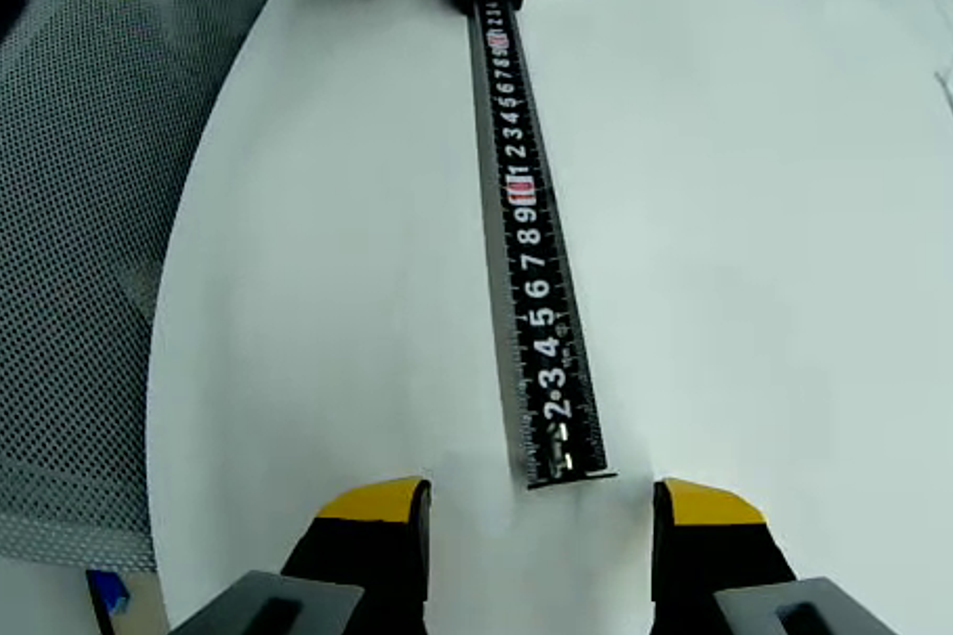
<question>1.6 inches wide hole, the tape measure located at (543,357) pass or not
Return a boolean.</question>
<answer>True</answer>
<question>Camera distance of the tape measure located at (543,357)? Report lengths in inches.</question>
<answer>~5.5 inches</answer>
